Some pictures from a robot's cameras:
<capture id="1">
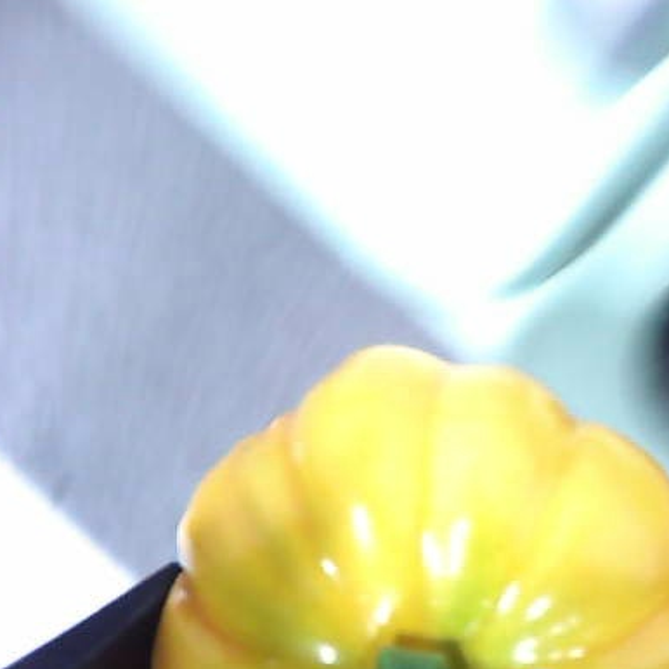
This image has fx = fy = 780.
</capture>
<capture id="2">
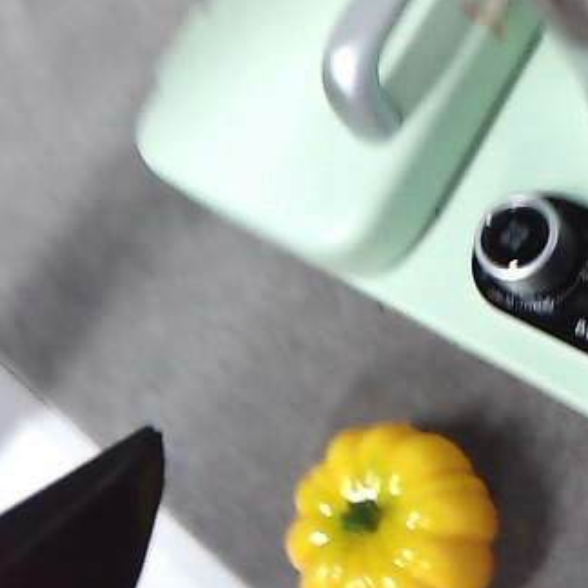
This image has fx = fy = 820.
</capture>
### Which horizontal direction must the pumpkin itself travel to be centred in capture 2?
left

